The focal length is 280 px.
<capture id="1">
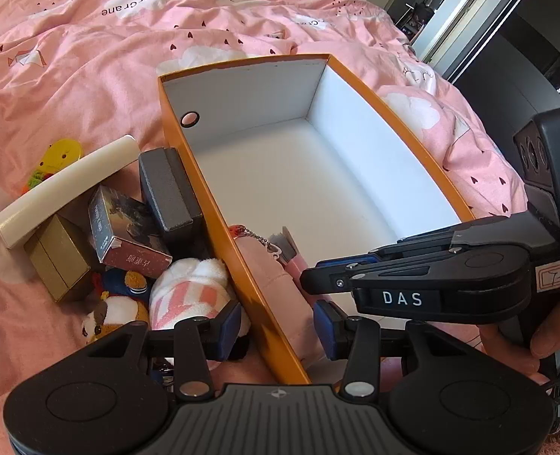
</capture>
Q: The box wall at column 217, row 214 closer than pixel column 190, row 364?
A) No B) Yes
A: A
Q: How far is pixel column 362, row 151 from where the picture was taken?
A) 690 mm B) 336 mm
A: B
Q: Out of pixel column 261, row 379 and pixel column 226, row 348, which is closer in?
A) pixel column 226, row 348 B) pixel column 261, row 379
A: A
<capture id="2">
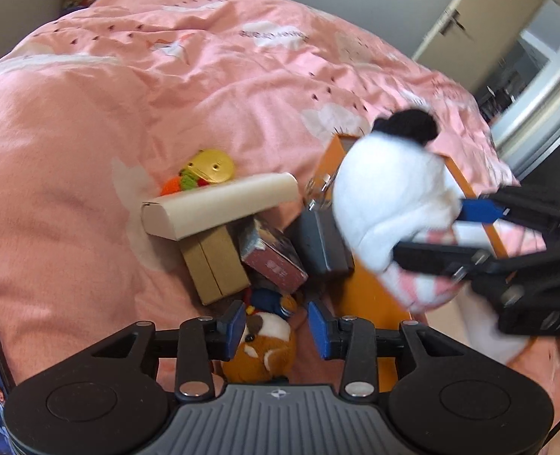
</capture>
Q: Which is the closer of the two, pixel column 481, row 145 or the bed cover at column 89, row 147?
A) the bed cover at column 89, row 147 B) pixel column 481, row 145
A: A
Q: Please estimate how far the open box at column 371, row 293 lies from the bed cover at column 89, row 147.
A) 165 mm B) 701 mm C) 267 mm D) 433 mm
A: C
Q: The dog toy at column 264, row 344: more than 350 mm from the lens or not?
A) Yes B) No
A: B
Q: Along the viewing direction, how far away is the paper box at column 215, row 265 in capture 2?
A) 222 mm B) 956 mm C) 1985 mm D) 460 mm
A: A
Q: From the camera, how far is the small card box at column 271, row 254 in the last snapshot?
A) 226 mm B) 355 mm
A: A
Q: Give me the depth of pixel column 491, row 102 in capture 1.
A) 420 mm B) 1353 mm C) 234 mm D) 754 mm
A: B
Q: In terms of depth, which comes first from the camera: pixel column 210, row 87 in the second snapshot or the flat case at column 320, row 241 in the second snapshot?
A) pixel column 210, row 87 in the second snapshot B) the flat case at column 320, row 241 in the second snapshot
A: B
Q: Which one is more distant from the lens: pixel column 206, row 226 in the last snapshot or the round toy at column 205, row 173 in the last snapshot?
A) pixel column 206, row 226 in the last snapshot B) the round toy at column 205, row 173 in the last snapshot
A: B
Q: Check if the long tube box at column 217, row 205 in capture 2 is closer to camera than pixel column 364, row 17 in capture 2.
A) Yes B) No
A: A
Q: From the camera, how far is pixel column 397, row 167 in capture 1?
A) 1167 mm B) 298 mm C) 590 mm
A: B
